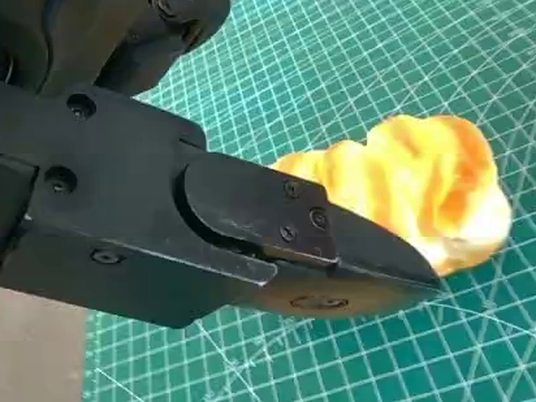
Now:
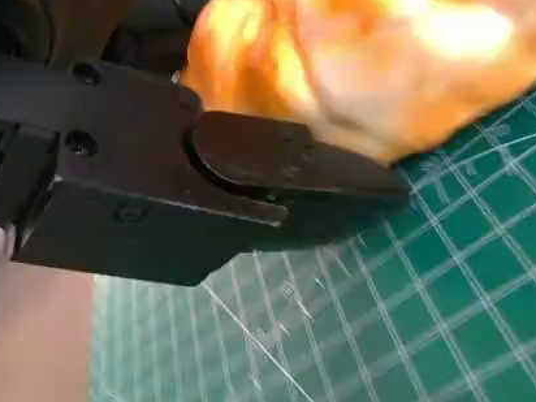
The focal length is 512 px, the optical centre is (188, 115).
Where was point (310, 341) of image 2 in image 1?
[270, 378]
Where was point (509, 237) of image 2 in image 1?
[390, 356]
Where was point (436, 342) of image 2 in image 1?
[343, 397]
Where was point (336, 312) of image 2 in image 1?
[289, 367]
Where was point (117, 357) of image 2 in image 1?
[113, 351]
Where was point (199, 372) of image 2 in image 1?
[187, 378]
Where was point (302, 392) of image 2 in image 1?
out of view
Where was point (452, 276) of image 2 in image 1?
[358, 366]
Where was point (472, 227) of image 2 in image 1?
[374, 345]
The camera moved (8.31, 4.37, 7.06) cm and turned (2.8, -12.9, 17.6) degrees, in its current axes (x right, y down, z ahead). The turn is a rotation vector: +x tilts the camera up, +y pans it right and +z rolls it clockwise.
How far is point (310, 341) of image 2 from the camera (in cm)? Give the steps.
Same point in image 1: (270, 378)
Lens distortion: small
Corrected for the turn = (270, 378) rotated by (-2.8, 12.9, -17.6) degrees = (488, 374)
Parallax in x = 488 - 310 = 178 px
Pixels from centre = 488 - 188 = 300 px
Depth = (focal length * move right - pixels from centre * move ahead) / parallax = (512 * 8.31 - 300 * 7.06) / 178 = (4254.72 - 2118) / 178 = 2136.72 / 178 = 12.0 cm
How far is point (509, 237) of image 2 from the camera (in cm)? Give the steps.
Same point in image 1: (390, 356)
Lens distortion: small
Corrected for the turn = (390, 356) rotated by (-2.8, 12.9, -17.6) degrees = (628, 320)
Parallax in x = 628 - 509 = 119 px
Pixels from centre = 628 - 188 = 440 px
Depth = (focal length * move right - pixels from centre * move ahead) / parallax = (512 * 8.31 - 440 * 7.06) / 119 = (4254.72 - 3106.4) / 119 = 1148.32 / 119 = 9.6 cm
